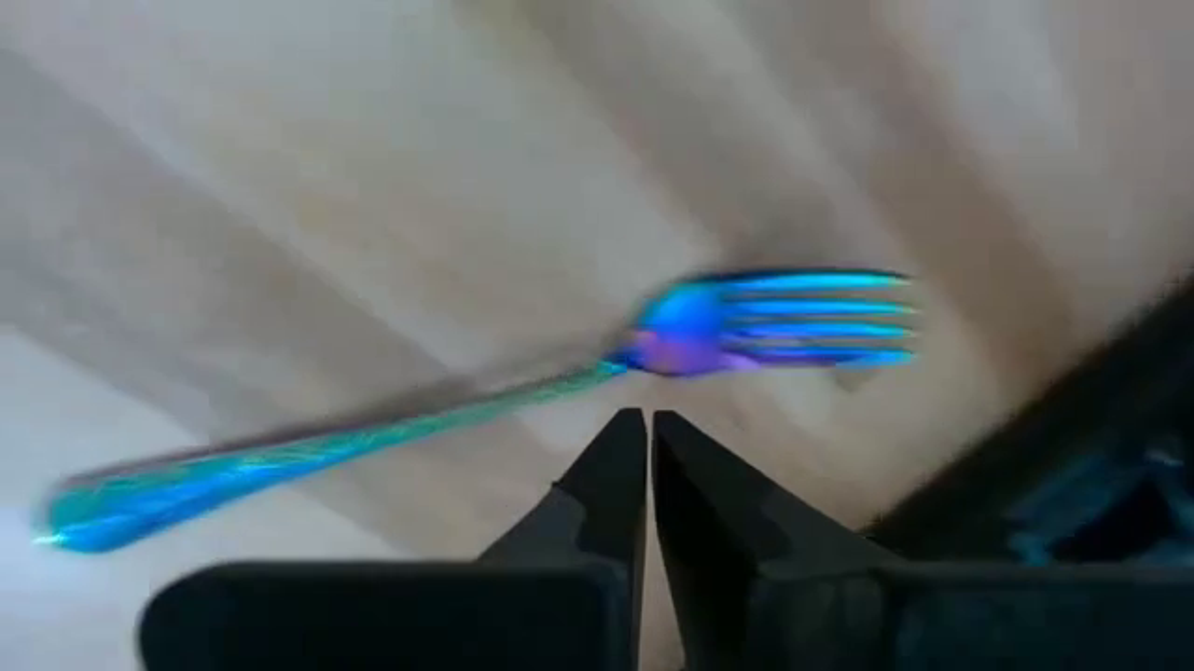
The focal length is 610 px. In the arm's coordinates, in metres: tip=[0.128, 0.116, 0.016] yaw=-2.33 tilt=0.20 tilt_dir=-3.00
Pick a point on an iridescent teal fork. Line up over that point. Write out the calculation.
Iridescent teal fork: at (777, 317)
Spot straight below the gripper: (621, 355)
Error right in the image ≈ 0.035 m
Error up in the image ≈ 0.008 m
Image right, in the arm's axes = (cos(yaw), sin(yaw)) = (cos(-2.33), sin(-2.33)) = (-0.688, -0.725)
Image up, in the arm's axes = (-sin(yaw), cos(yaw)) = (0.725, -0.688)
Move = error right × image right + error up × image up = 0.035 × (-0.688, -0.725) + 0.008 × (0.725, -0.688) = (-0.018, -0.031) m
Goal = tip + move = (0.128, 0.116) + (-0.018, -0.031) = (0.110, 0.085) m
Distance to move = √((-0.018)² + (-0.031)²) = 0.036 m
Lined up before moving (within 0.02 m)? 0.036 ≥ 0.02, so no
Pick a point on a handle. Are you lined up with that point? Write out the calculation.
Handle: at (109, 509)
Spot straight below the gripper: (621, 355)
Error right in the image ≈ -0.110 m
Error up in the image ≈ -0.025 m
Image right, in the arm's axes = (cos(yaw), sin(yaw)) = (cos(-2.33), sin(-2.33)) = (-0.688, -0.725)
Image up, in the arm's axes = (-sin(yaw), cos(yaw)) = (0.725, -0.688)
Move = error right × image right + error up × image up = -0.110 × (-0.688, -0.725) + (-0.025) × (0.725, -0.688) = (0.058, 0.097) m
Goal = tip + move = (0.128, 0.116) + (0.058, 0.097) = (0.186, 0.213) m
Distance to move = √(0.058² + 0.097²) = 0.113 m
Lined up (within 0.02 m)? 0.113 ≥ 0.02, so no
